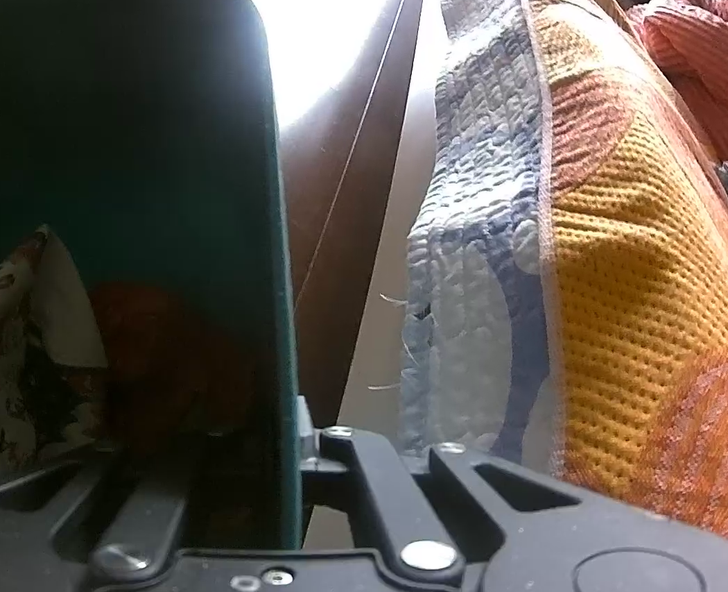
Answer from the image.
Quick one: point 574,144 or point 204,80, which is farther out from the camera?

That's point 574,144.

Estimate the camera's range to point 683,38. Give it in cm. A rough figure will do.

The depth is 49 cm.

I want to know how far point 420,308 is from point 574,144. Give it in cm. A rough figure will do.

Around 11 cm.

